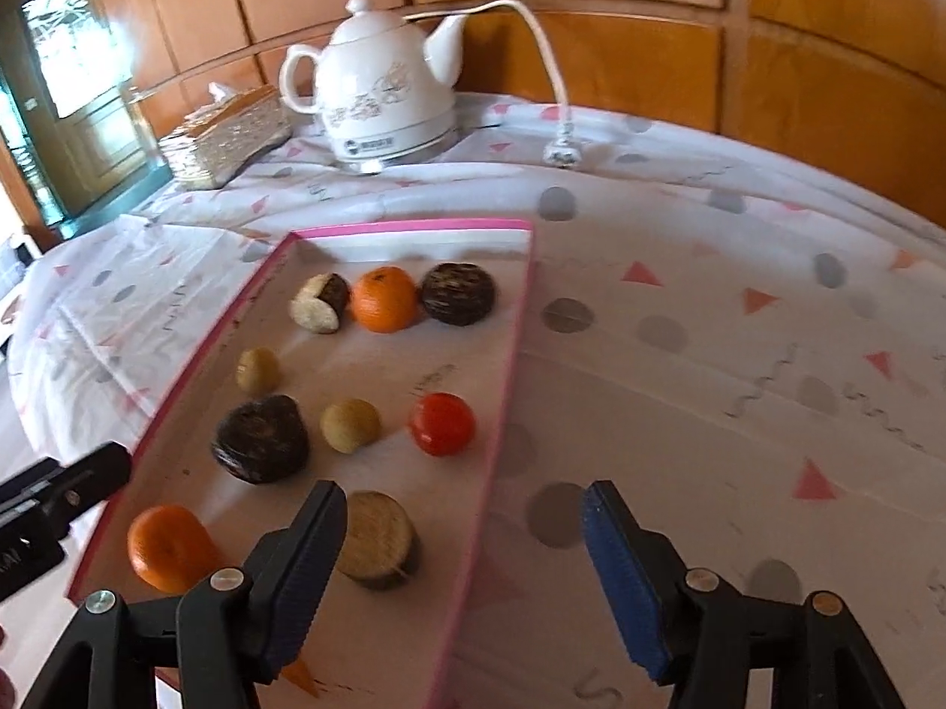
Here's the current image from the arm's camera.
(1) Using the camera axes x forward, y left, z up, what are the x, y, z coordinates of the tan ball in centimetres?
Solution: (20.8, 5.2, -2.9)
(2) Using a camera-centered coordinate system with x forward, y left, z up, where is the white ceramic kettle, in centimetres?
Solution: (40.1, 7.6, 27.0)
